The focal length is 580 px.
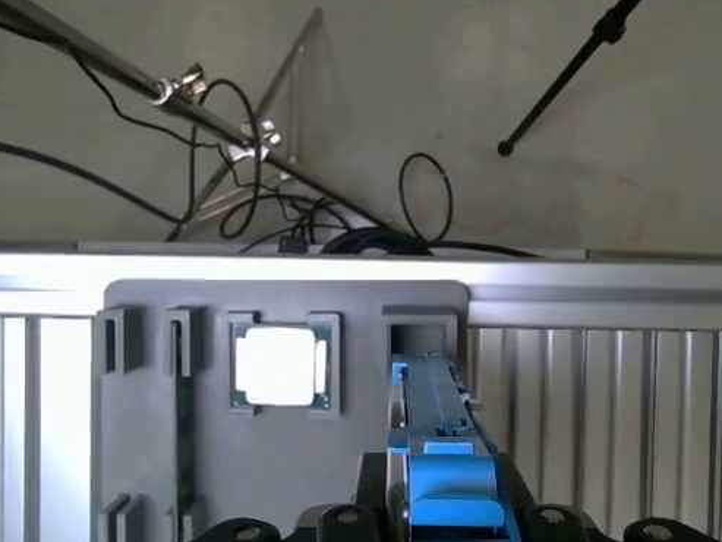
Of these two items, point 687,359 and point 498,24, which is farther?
point 498,24

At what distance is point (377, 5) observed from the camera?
1.143 m

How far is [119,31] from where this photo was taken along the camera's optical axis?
1.187m

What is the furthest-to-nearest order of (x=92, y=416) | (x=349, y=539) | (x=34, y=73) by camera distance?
(x=34, y=73) → (x=92, y=416) → (x=349, y=539)

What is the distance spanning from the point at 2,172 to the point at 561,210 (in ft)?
3.789

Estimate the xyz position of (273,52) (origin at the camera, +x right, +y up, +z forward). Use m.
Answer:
(-0.177, 0.444, 1.161)

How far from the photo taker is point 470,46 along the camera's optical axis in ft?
3.720

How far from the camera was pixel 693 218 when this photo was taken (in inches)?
43.87

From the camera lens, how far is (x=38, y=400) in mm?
349

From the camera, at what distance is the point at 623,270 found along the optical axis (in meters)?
0.319

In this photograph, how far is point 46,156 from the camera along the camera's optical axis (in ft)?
3.958

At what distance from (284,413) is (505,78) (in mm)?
986

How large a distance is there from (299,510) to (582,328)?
7.52 inches

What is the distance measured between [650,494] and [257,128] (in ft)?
2.095

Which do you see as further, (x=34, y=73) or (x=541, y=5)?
(x=34, y=73)

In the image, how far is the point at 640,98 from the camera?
3.651 feet

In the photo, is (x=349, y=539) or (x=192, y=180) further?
(x=192, y=180)

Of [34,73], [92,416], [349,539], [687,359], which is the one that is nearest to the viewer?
[349,539]

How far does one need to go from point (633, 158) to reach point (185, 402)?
1.065 meters

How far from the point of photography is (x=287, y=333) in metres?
0.315

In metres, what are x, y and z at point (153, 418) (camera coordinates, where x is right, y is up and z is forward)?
(-0.118, -0.084, 0.336)

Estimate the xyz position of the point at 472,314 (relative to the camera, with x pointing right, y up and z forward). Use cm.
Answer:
(6.4, -2.4, 32.6)

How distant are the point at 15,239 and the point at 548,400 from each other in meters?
1.227
